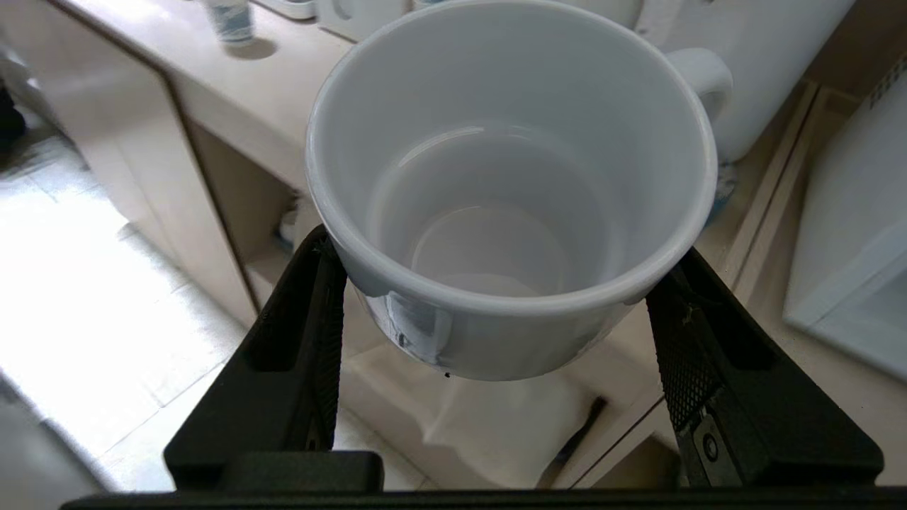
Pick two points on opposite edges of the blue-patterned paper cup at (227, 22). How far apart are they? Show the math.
Real span ≈ 6.0 cm
Edge pixels: (212, 22), (252, 22)
Apparent span = 252 - 212 = 40 px
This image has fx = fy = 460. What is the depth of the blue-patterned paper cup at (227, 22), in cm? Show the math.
Depth = focal length × real span / apparent span = 460 × 6.0 / 40 = 69.0 cm
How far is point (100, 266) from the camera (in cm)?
154.1
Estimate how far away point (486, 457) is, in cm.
81.3
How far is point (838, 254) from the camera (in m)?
0.408
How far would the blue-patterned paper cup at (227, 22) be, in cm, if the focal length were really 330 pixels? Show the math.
Depth = focal length × real span / apparent span = 330 × 6.0 / 40 = 49.5 cm
